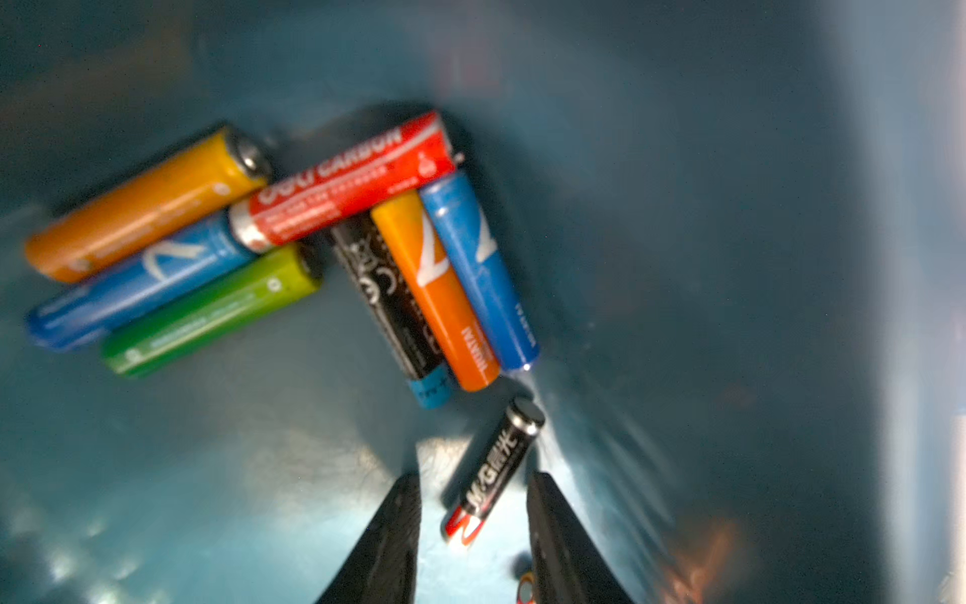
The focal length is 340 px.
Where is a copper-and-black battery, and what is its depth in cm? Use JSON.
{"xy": [521, 422], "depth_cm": 8.9}
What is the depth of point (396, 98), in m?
0.07
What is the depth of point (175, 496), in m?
0.09
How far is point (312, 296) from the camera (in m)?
0.08
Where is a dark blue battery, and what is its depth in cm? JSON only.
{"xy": [454, 210], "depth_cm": 6.6}
